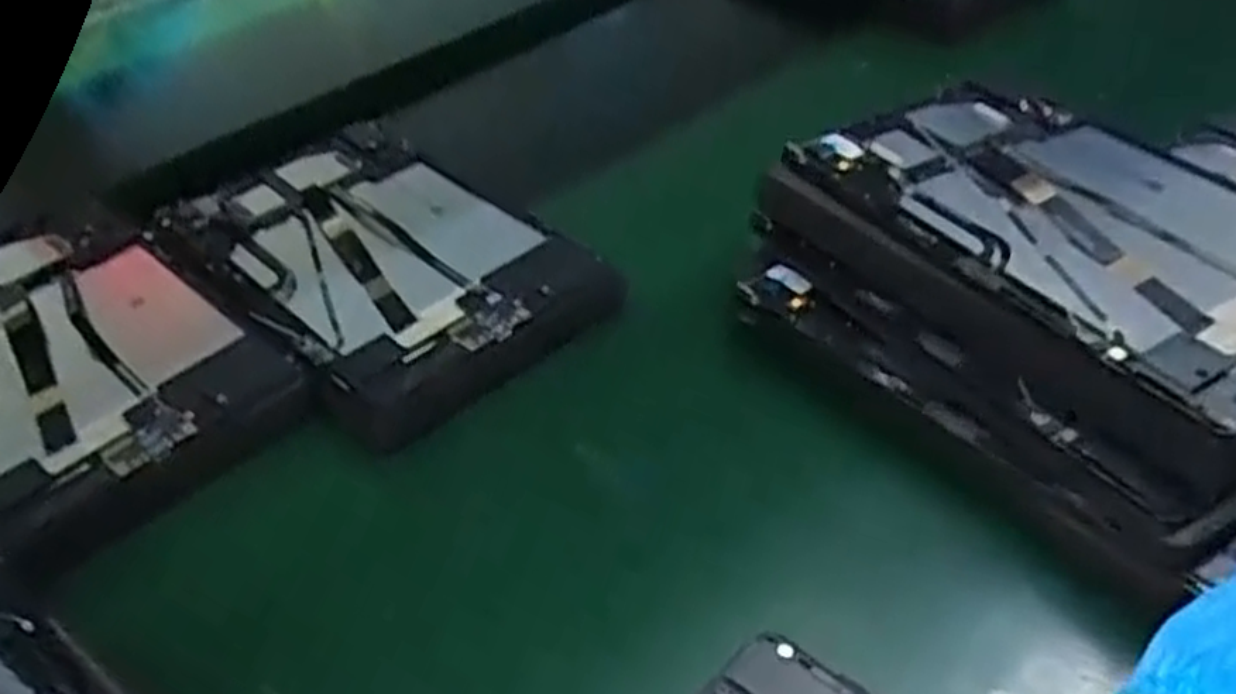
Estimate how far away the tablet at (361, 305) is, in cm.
54.5
